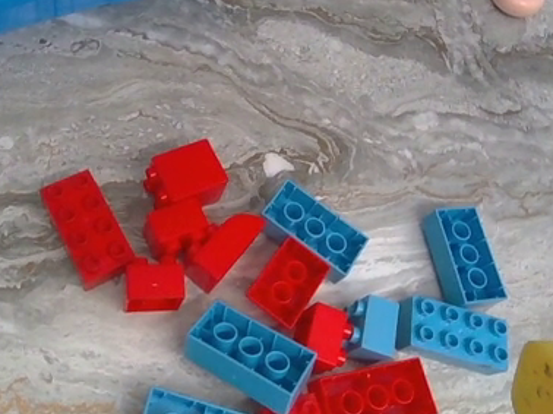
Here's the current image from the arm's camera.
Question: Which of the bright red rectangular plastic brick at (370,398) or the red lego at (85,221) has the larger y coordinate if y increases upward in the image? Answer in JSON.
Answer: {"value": "the red lego"}

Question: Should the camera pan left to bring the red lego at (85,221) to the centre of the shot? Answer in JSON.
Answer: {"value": "yes"}

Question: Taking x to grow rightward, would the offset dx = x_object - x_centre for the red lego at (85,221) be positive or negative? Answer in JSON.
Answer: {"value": "negative"}

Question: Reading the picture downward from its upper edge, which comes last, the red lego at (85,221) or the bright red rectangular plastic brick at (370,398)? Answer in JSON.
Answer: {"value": "the bright red rectangular plastic brick"}

